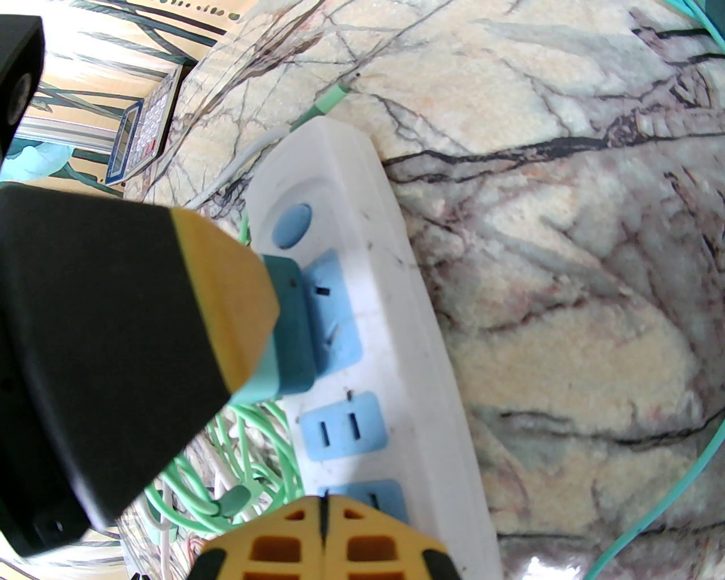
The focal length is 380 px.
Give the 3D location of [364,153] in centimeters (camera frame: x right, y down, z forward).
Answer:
(1.3, -4.8, 12.5)

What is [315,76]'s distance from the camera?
7.04 inches

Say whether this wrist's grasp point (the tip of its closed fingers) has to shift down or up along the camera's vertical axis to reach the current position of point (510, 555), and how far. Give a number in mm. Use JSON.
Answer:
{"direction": "down", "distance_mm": 31}

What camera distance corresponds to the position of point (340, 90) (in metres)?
0.162

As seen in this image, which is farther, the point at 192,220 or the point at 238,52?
the point at 238,52

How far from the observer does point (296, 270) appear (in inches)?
4.40

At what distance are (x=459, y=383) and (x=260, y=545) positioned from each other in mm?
73

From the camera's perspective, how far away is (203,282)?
2.55 inches

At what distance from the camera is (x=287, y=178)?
0.413 feet

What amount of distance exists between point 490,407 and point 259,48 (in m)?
0.276

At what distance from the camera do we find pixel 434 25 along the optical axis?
121mm

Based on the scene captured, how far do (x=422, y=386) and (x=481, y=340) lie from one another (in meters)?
0.026

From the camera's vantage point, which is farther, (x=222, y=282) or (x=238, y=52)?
(x=238, y=52)

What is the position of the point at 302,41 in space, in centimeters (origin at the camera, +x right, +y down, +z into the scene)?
(-1.5, -15.5, 19.4)

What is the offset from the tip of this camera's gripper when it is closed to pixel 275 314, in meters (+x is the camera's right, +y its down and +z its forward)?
(-0.014, -0.044, 0.001)

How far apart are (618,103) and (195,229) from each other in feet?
0.378

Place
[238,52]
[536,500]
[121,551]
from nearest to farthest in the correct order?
[536,500] < [238,52] < [121,551]

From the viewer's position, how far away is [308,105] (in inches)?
7.08

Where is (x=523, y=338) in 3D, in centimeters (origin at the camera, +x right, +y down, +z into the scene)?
(5.4, 1.2, 9.4)

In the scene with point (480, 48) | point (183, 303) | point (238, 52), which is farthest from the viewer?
point (238, 52)

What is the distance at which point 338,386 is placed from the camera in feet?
0.330

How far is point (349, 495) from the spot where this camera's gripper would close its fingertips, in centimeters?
0.8

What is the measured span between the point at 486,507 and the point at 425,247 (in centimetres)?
8.5

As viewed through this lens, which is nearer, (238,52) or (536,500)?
(536,500)

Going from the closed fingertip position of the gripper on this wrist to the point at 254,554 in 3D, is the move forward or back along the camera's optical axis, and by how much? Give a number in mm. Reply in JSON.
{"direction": "back", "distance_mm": 28}

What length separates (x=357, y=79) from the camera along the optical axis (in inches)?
6.07

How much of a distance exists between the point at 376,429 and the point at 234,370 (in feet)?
0.143
